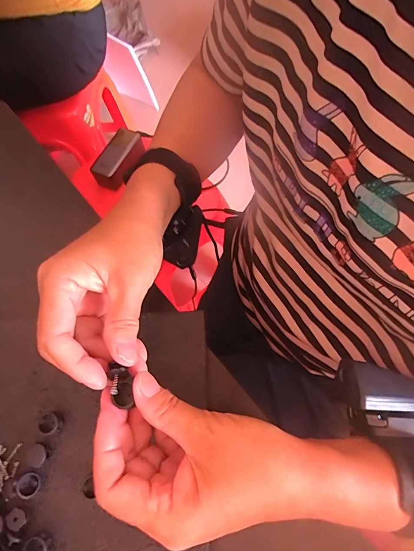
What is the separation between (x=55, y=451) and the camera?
0.842 ft

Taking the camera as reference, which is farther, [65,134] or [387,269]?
[65,134]

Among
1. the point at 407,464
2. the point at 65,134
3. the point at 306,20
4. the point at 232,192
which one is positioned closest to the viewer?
the point at 407,464

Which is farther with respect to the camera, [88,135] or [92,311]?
[88,135]

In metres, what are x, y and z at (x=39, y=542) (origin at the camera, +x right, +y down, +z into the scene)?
(-0.119, 0.189, 0.229)

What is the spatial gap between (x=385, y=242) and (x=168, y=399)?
0.548 ft

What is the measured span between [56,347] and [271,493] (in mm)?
144

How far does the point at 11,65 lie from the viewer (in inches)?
26.24

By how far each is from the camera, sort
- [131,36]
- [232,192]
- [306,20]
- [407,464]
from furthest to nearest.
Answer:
[131,36] → [232,192] → [306,20] → [407,464]

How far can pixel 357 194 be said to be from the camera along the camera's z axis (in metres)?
0.206

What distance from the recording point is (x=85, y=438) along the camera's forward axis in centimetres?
25.9

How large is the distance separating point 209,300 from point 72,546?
346 millimetres

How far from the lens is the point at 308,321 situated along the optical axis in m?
0.322

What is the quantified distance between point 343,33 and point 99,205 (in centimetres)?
60.9

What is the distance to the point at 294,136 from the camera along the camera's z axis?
245mm

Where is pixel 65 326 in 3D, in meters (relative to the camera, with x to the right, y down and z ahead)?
(-0.084, 0.030, 0.193)

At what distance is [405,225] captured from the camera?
0.644 feet

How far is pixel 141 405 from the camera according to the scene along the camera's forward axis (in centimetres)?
19.4

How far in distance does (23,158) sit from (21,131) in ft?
0.108

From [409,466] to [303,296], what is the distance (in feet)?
0.535

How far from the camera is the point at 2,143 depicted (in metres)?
0.419

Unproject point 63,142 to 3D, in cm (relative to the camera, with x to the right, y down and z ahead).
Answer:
(-37.9, -35.1, 86.3)

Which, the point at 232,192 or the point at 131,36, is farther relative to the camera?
the point at 131,36
